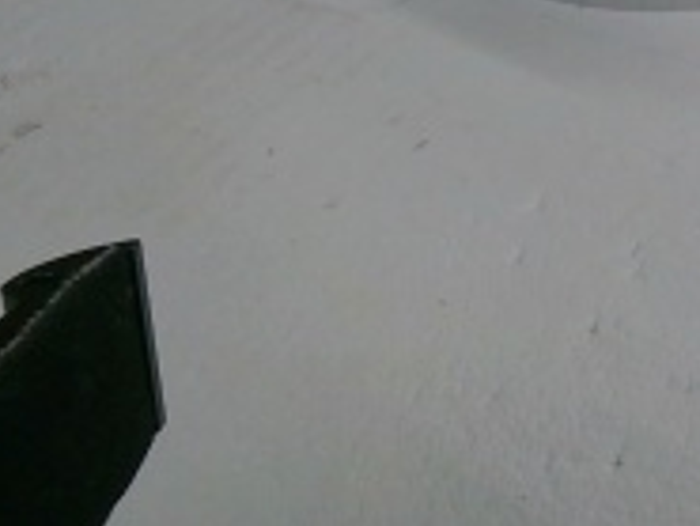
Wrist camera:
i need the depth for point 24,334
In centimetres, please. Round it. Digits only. 7
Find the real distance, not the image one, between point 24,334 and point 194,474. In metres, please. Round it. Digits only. 0.11
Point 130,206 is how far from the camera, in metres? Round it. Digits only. 0.24
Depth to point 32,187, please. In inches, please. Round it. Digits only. 10
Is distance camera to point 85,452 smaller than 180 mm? Yes
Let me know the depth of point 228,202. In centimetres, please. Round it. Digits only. 23
